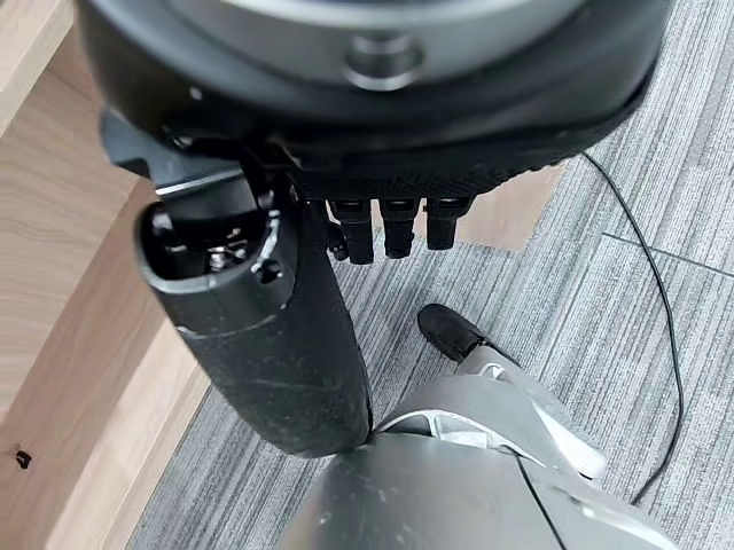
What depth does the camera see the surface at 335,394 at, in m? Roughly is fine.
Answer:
Around 0.10 meters.
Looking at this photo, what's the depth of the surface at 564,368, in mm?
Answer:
Around 508 millimeters.
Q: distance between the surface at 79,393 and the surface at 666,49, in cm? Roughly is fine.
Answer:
Around 112 centimeters.
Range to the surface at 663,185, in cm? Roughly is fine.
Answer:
Around 52 centimeters.
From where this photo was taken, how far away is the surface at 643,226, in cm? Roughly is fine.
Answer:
Around 52 centimeters.
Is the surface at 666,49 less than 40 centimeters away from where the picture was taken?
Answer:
No.
